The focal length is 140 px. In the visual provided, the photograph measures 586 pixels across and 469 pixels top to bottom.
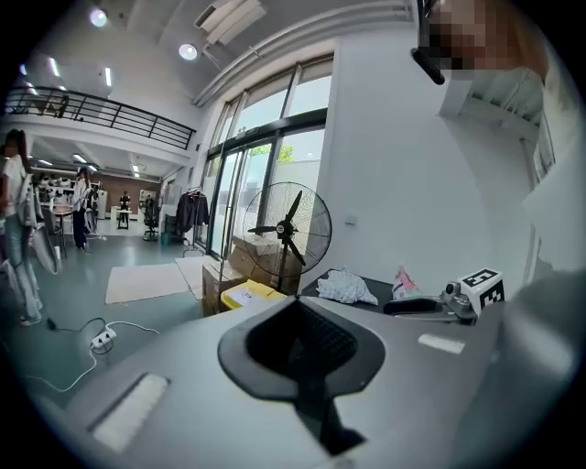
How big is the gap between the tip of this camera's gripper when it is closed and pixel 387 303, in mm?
186

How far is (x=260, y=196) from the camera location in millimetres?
2002

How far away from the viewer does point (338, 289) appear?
527 millimetres

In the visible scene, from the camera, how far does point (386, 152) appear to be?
3.113ft

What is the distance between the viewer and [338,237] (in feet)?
3.87

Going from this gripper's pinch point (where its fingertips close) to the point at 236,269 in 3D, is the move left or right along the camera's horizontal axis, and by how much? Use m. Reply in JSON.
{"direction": "left", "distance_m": 0.666}

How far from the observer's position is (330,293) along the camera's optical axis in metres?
0.50

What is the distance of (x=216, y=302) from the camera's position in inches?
45.12

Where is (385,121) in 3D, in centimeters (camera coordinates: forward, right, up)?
(92.4, 84.0, 101.3)

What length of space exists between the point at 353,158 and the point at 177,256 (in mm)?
3337

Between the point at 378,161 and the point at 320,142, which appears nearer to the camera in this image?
the point at 378,161

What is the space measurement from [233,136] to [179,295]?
3.23 meters

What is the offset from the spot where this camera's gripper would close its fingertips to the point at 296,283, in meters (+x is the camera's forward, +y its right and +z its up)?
(1.691, 0.016, -0.654)

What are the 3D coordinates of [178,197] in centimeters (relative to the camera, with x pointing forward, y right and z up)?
(325.0, -337.7, 99.0)

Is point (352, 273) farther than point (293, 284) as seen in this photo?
No

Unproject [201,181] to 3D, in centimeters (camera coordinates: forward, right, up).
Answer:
(317.6, -247.6, 133.0)

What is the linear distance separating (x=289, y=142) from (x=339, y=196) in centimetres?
131.1

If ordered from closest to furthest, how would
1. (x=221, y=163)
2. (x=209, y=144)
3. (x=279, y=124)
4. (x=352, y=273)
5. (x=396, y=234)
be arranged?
(x=396, y=234)
(x=352, y=273)
(x=279, y=124)
(x=221, y=163)
(x=209, y=144)

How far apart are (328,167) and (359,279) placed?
3.372 ft

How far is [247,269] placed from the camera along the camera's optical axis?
145.8 centimetres

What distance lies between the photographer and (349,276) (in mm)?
697

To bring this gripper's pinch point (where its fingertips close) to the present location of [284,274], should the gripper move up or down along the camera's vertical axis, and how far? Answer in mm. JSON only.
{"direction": "down", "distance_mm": 320}

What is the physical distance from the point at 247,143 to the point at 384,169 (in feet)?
7.82

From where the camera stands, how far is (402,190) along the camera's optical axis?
0.90 m

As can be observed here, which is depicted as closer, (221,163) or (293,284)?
(293,284)

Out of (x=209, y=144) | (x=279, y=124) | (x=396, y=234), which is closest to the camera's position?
(x=396, y=234)

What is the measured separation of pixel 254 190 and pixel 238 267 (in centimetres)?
126.7
